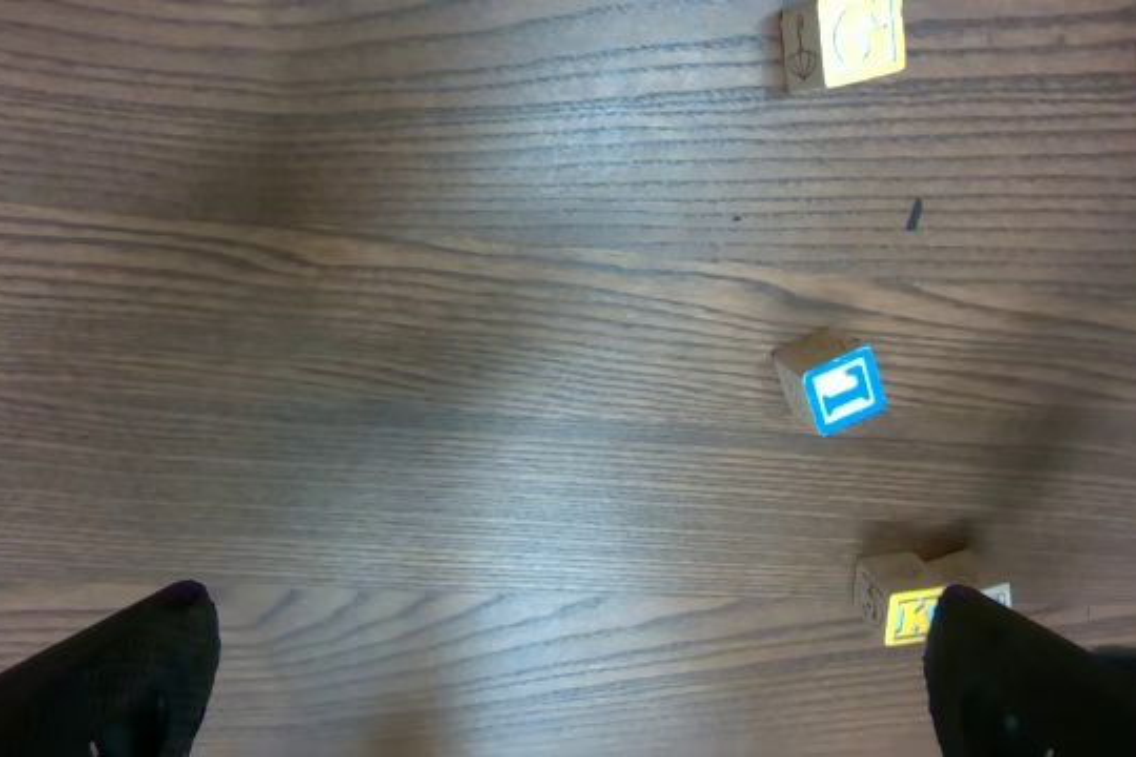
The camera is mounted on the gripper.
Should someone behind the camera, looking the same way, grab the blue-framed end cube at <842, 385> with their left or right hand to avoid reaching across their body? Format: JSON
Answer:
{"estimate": "right"}
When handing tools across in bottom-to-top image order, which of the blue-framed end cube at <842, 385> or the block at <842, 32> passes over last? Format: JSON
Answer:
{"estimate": "the block"}
